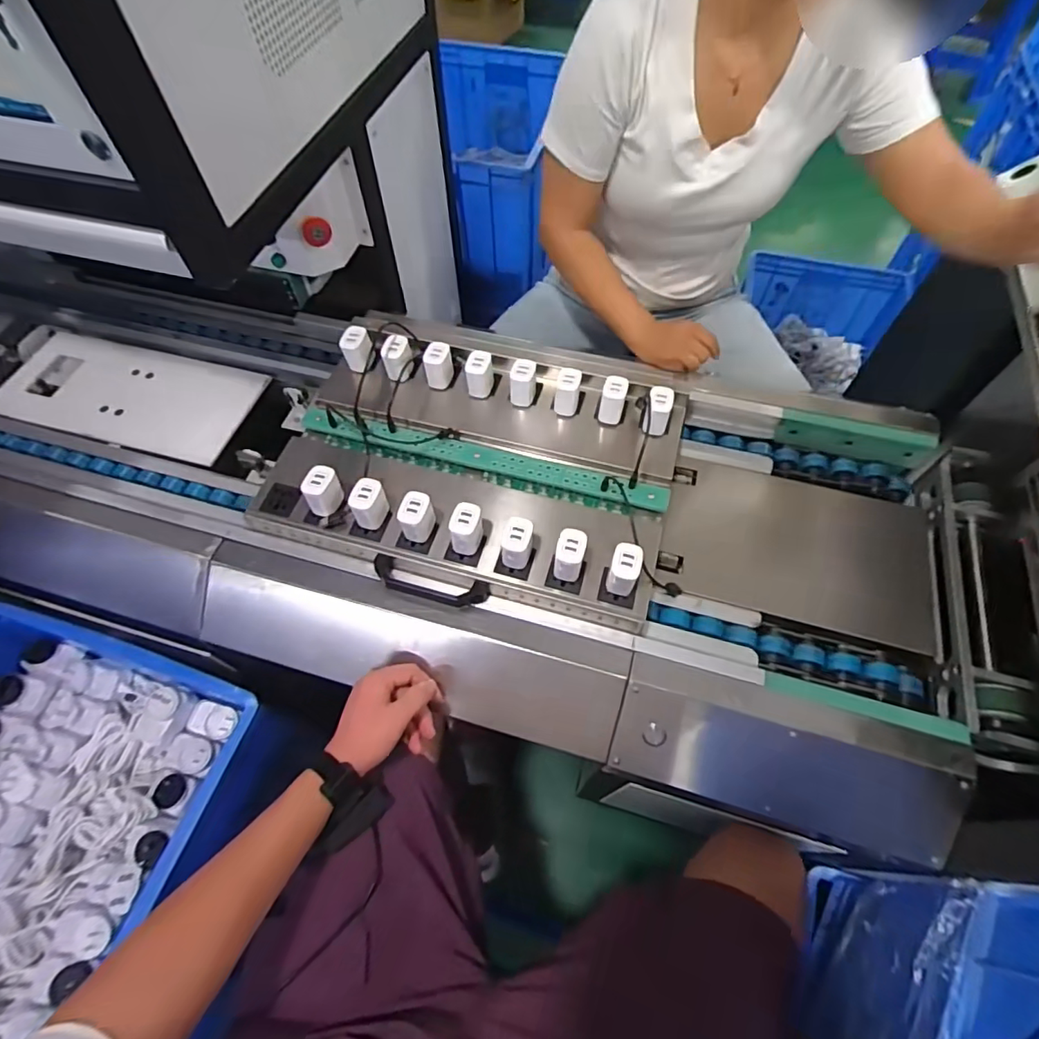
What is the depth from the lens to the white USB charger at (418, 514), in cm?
63.4
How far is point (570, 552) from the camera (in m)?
0.588
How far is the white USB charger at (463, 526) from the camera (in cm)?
62.2
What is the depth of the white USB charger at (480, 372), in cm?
73.8
